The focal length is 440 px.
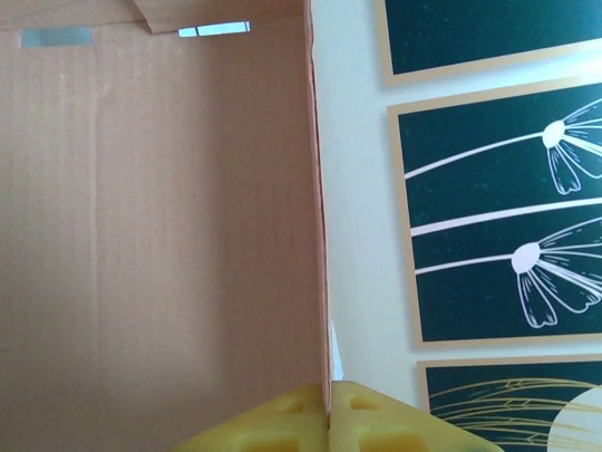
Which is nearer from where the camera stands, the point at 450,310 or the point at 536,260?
the point at 536,260

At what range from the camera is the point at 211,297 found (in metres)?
0.159

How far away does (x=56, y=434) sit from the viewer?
165 millimetres

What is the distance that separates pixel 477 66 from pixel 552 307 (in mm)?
312

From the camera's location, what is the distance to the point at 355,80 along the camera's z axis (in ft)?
1.633

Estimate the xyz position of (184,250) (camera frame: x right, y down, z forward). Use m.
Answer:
(-0.042, 0.009, 0.162)

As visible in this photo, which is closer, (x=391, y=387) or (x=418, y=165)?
(x=418, y=165)

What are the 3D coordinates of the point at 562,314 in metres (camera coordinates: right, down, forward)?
(0.333, 0.112, 0.541)

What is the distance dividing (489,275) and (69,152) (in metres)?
0.503

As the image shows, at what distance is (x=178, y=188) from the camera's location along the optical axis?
165mm

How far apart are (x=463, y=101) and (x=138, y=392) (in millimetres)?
447

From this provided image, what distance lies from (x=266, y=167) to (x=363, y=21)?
1.250 ft

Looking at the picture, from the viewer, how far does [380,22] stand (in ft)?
1.552

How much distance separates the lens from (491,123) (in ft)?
1.589

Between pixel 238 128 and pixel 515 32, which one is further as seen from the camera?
pixel 515 32

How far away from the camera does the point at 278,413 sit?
0.076m

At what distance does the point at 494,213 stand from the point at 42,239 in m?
0.478

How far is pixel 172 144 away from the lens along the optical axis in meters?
0.167

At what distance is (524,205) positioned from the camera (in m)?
0.506

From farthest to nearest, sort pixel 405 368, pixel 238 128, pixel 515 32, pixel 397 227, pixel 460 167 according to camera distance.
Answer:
pixel 405 368
pixel 397 227
pixel 460 167
pixel 515 32
pixel 238 128

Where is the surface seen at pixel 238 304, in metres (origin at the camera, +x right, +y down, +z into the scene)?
(-0.022, 0.028, 0.157)

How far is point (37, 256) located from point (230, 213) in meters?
0.078

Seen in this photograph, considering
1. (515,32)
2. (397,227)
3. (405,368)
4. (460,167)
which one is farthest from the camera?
(405,368)
